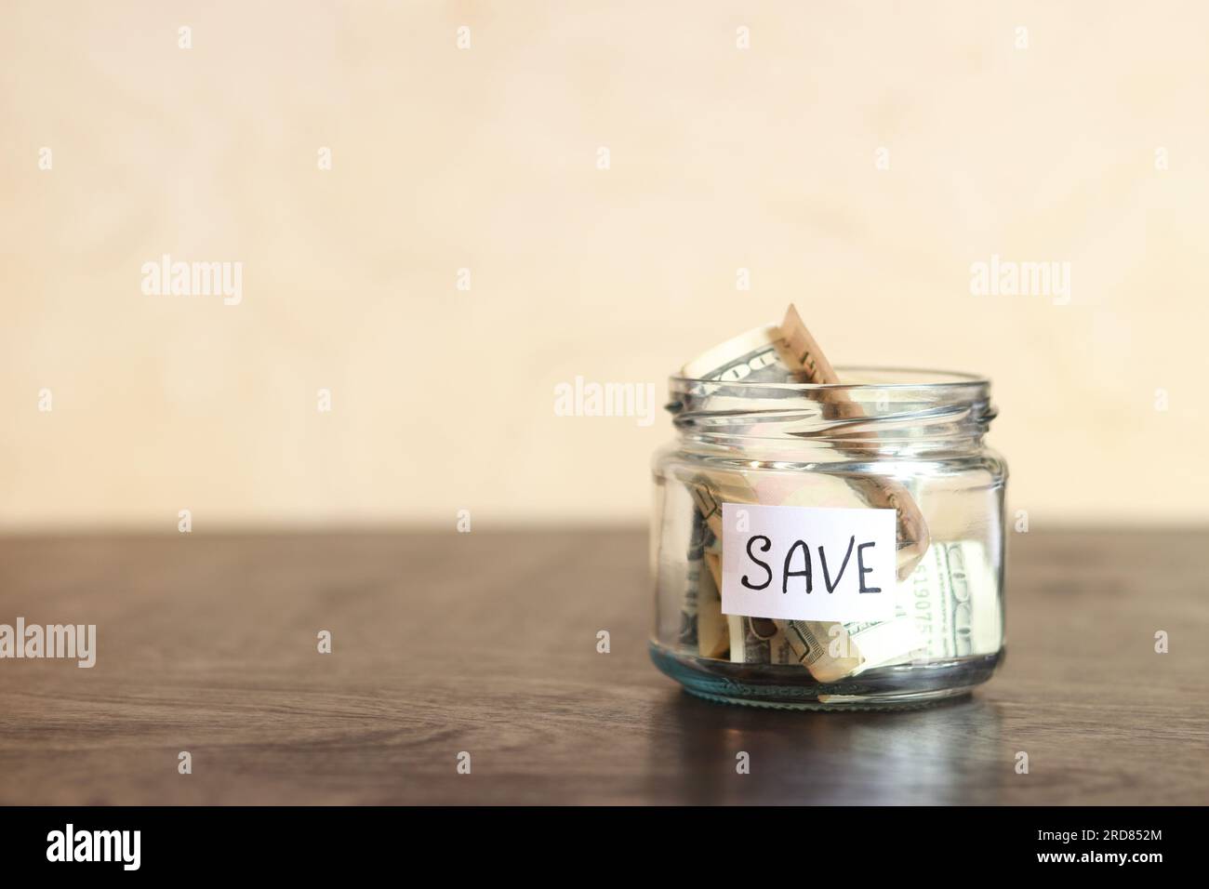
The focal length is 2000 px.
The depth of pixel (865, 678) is 47.7 centimeters.
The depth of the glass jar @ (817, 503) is 48.2 centimeters.
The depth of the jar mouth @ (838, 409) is 48.7 centimeters.
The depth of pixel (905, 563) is 47.9 centimeters.
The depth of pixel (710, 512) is 49.1 centimeters.
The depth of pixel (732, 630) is 48.5 centimeters.
